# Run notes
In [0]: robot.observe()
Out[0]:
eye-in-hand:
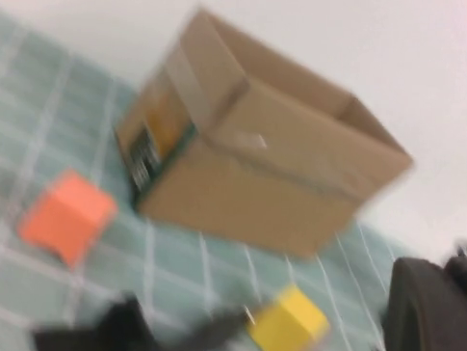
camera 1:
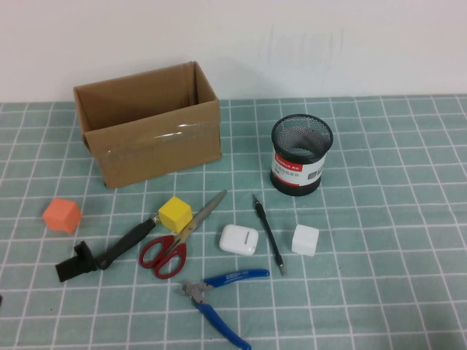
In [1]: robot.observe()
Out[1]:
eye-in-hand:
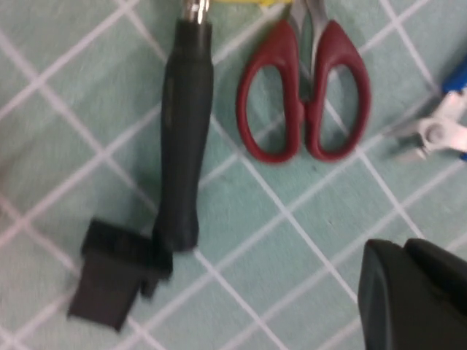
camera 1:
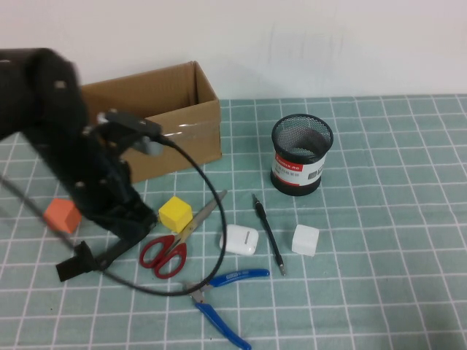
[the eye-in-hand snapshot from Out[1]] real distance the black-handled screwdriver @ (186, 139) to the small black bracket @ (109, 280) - 71 mm
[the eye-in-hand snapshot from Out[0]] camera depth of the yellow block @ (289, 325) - 393 mm
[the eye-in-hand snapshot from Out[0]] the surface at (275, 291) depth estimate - 475 mm
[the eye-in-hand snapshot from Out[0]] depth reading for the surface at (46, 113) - 463 mm
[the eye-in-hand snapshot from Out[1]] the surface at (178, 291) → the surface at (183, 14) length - 132 mm
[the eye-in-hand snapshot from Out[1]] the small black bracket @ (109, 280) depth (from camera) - 195 mm
